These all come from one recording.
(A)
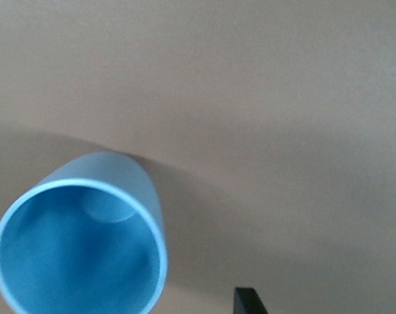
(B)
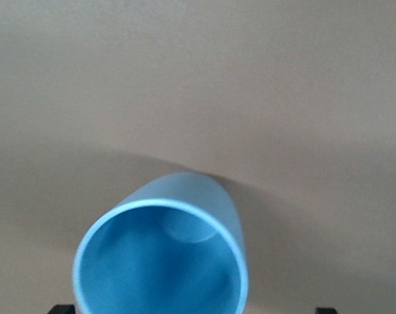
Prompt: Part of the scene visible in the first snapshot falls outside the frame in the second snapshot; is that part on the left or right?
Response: right

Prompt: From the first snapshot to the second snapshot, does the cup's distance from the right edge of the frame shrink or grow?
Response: shrink

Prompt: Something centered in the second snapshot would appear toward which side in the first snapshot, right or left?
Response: left

